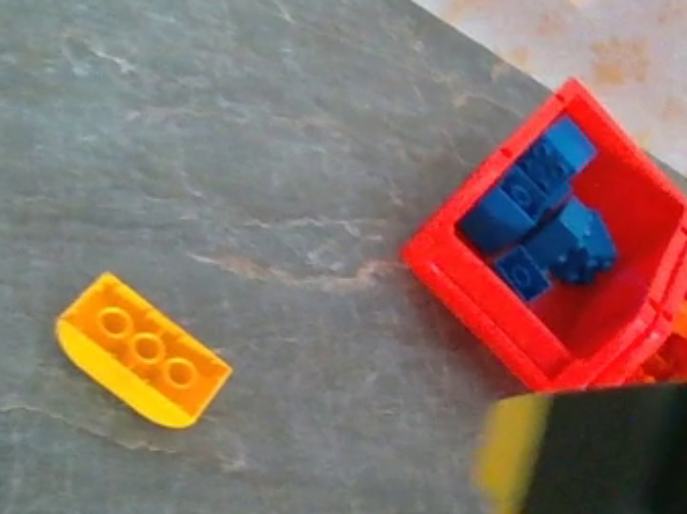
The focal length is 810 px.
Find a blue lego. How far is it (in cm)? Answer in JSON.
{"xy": [515, 267], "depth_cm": 47.1}
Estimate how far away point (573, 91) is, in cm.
49.6
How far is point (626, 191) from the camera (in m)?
0.518
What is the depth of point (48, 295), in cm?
32.8
